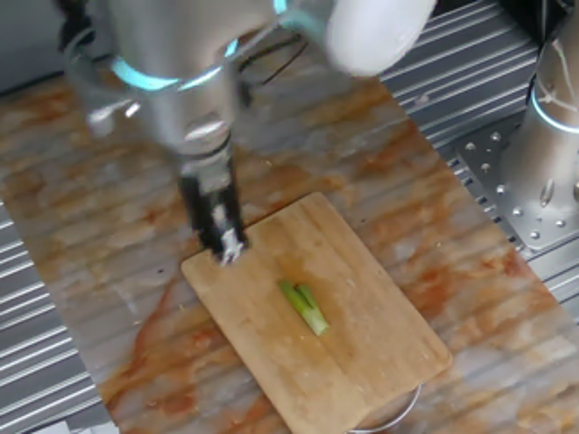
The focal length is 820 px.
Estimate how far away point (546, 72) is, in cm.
104.8
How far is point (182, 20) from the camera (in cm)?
62.0
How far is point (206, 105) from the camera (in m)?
0.703
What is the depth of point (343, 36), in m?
0.611
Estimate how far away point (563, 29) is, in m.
0.992
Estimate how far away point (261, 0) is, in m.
0.641
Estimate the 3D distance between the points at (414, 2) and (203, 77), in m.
0.186
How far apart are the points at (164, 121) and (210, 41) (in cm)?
9.3
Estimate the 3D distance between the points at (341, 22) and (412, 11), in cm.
6.0
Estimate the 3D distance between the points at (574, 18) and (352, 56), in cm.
44.7
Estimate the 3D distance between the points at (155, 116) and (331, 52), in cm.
17.6
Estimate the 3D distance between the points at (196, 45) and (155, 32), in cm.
3.4
